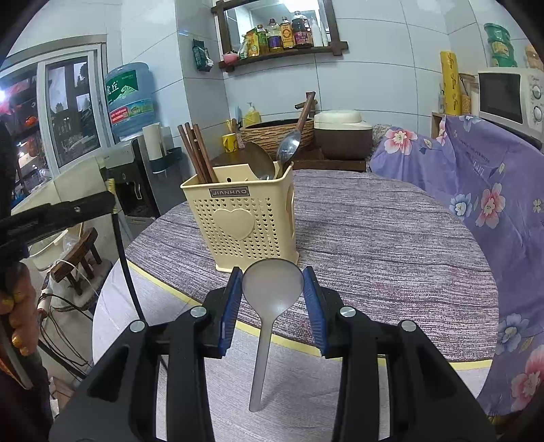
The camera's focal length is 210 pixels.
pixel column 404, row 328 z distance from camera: 6.1 centimetres
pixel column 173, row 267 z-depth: 35.2 centimetres
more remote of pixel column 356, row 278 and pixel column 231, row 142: pixel column 231, row 142
